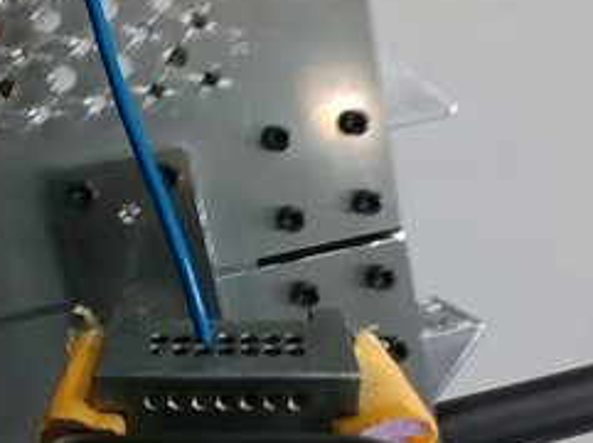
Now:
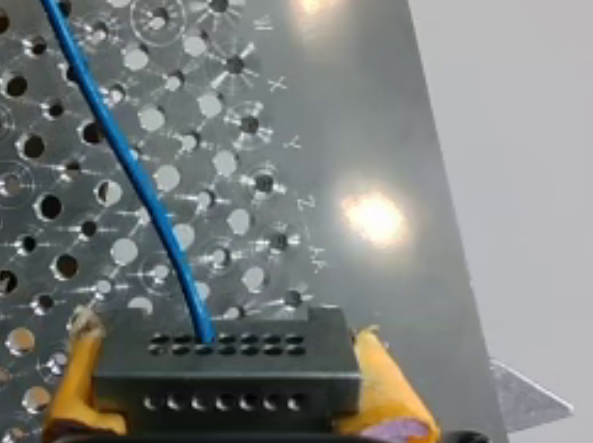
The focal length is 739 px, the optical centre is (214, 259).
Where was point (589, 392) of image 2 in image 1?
[475, 93]
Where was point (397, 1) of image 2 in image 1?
out of view
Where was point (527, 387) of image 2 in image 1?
[417, 83]
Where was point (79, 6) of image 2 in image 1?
out of view
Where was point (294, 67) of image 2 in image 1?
out of view
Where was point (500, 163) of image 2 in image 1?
out of view
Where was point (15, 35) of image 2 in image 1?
out of view
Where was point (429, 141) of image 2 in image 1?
out of view
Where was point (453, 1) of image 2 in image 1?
out of view
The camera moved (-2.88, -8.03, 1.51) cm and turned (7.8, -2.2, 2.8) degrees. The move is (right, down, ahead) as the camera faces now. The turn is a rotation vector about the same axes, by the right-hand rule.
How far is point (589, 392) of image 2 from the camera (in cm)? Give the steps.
Same point in image 1: (475, 93)
Lens distortion: small
Corrected for the turn = (475, 93) rotated by (-7.8, 2.2, -2.8) degrees = (495, 182)
Parallax in y = 182 - 392 = -210 px
Pixels from centre = 182 - 259 = -77 px
Depth = (focal length · move down - pixels from centre · move ahead) / parallax = (739 · (-8.03) - (-77) · 1.51) / (-210) = (-5934.17 - (-116.27)) / (-210) = -5817.9 / (-210) = 27.7 cm
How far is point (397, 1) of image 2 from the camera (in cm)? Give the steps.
Same point in image 1: out of view, so can't triangulate
Depth by eye ≈ 24.7 cm
